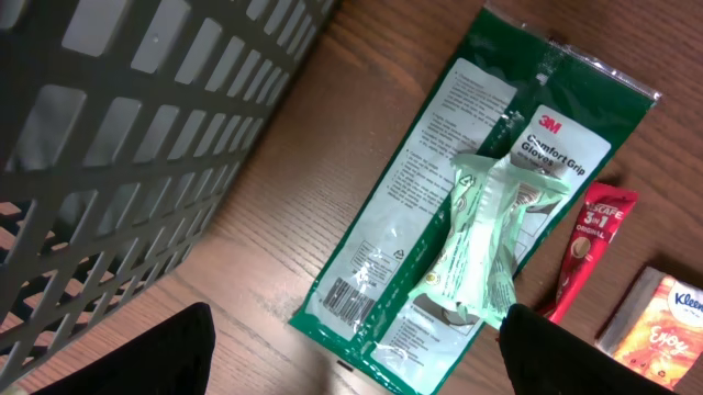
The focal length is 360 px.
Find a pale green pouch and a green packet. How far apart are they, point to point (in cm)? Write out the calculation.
Pale green pouch: at (467, 283), depth ≈ 24.5 cm
Green packet: at (528, 102), depth ≈ 26.1 cm
Difference in the image plane ≈ 13.9 cm
Depth difference = 26.1 - 24.5 = 1.6 cm
Distance = √(difference in the image plane² + depth difference²) = √(13.9² + 1.6²) = 14.0 cm
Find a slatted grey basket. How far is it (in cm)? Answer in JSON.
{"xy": [145, 80], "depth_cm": 11.5}
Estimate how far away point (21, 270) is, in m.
0.115
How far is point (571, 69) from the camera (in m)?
0.258
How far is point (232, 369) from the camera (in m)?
0.334
